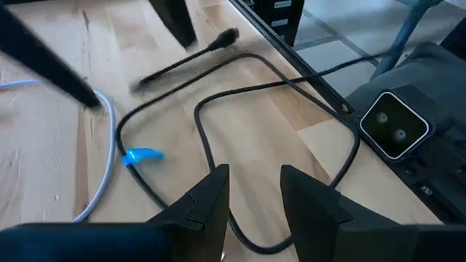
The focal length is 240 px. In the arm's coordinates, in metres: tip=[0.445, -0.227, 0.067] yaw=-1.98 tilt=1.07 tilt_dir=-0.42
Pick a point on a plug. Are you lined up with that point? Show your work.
Plug: pixel (224, 38)
Spot straight below the gripper: (247, 232)
Gap right in the picture ≈ -0.025 m
Gap up in the picture ≈ 0.251 m
Picture right, in the arm's axes = (cos(yaw), sin(yaw)) = (cos(-1.98), sin(-1.98)) = (-0.398, -0.917)
Picture up, in the arm's axes = (-sin(yaw), cos(yaw)) = (0.917, -0.398)
Move = gap right × picture right + gap up × picture up = -0.025 × (-0.398, -0.917) + 0.251 × (0.917, -0.398) = (0.240, -0.077) m
Goal = tip + move = (0.445, -0.227) + (0.240, -0.077) = (0.685, -0.304) m
Distance to move = √(0.240² + (-0.077)²) = 0.252 m
Lined up (within 0.02 m)? 0.252 ≥ 0.02, so no
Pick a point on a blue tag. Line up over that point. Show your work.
Blue tag: pixel (142, 154)
Spot straight below the gripper: (247, 232)
Gap right in the picture ≈ -0.085 m
Gap up in the picture ≈ 0.056 m
Picture right, in the arm's axes = (cos(yaw), sin(yaw)) = (cos(-1.98), sin(-1.98)) = (-0.398, -0.917)
Picture up, in the arm's axes = (-sin(yaw), cos(yaw)) = (0.917, -0.398)
Move = gap right × picture right + gap up × picture up = -0.085 × (-0.398, -0.917) + 0.056 × (0.917, -0.398) = (0.085, 0.056) m
Goal = tip + move = (0.445, -0.227) + (0.085, 0.056) = (0.530, -0.171) m
Distance to move = √(0.085² + 0.056²) = 0.102 m
Lined up before the move (within 0.02 m)? 0.102 ≥ 0.02, so no
